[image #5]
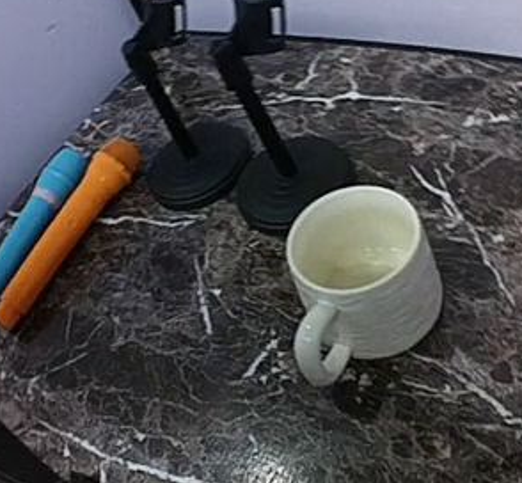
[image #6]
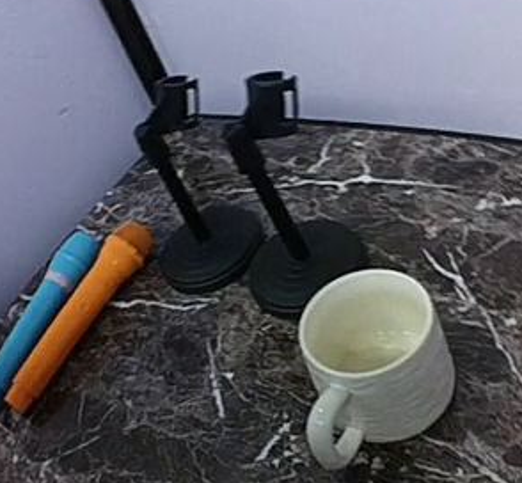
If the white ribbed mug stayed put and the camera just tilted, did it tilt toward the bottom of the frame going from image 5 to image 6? no
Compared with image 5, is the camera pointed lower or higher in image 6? higher
